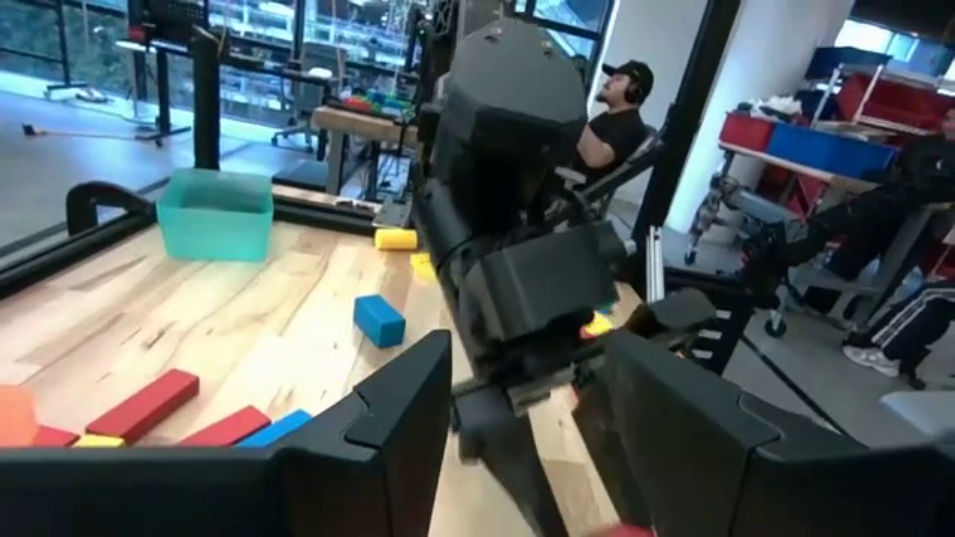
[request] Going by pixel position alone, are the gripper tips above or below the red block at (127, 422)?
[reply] In the photo, the gripper tips are above the red block at (127, 422).
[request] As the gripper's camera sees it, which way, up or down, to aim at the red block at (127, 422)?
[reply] Down, in the camera frame.
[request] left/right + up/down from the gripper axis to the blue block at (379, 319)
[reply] It's 116 millimetres to the left and 158 millimetres down in the gripper's frame.
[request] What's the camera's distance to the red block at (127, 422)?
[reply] That's 328 millimetres.
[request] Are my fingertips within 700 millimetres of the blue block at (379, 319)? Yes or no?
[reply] yes
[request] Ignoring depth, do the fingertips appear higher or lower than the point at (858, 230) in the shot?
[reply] In the shot, the fingertips appear lower than the point at (858, 230).
